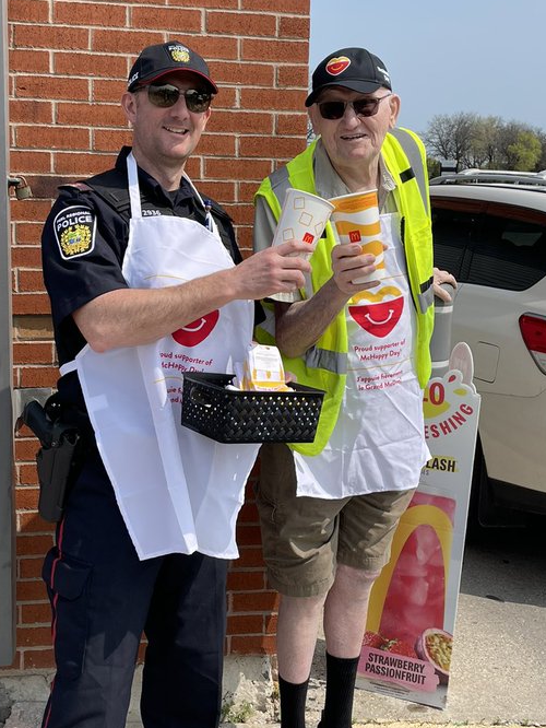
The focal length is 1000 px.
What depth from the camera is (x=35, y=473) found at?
3312 mm

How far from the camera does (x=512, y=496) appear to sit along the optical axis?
495cm

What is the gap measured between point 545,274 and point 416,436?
218cm

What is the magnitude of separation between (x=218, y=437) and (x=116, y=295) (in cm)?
40

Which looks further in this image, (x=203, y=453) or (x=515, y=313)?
(x=515, y=313)

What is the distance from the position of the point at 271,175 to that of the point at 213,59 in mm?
636

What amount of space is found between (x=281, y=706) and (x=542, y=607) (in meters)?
2.11

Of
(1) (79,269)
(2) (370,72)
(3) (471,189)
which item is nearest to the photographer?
(1) (79,269)

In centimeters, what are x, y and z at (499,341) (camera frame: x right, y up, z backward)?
(113, 11, -499)

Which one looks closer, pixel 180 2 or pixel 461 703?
pixel 180 2

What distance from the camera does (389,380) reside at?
292 centimetres

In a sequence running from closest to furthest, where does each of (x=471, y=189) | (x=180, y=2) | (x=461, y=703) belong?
(x=180, y=2)
(x=461, y=703)
(x=471, y=189)

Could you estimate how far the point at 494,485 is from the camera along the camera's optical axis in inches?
200

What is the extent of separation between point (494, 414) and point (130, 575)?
3.00m

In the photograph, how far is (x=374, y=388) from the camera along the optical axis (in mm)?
2900

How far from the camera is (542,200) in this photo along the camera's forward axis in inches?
200

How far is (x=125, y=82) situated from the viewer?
3.21 metres

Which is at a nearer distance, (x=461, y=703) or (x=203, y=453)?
(x=203, y=453)

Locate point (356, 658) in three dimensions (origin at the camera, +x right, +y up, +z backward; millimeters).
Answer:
(264, -926, -3204)

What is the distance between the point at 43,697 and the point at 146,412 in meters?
1.54

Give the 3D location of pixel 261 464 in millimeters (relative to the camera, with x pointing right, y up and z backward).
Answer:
(-34, -296, -3005)

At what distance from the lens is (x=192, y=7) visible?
3.25 metres

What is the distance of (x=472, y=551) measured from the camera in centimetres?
564
